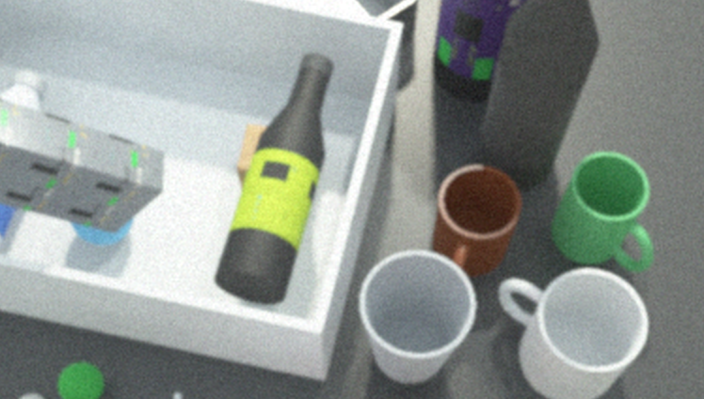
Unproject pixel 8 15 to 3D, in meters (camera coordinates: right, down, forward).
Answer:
(-0.340, -0.180, 0.967)

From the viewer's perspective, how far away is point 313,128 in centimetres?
81.1

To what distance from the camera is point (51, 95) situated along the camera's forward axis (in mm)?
948

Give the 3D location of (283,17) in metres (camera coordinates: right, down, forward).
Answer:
(-0.061, -0.163, 0.867)

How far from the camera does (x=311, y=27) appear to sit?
0.87 metres

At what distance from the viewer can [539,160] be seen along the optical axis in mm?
855

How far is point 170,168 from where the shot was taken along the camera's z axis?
2.982 ft

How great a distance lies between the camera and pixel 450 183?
2.700 feet

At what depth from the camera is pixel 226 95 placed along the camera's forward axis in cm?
94.9

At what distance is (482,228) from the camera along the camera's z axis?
2.881ft

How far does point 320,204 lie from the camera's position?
2.923ft

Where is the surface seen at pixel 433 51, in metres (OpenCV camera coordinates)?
(0.083, -0.147, 0.950)
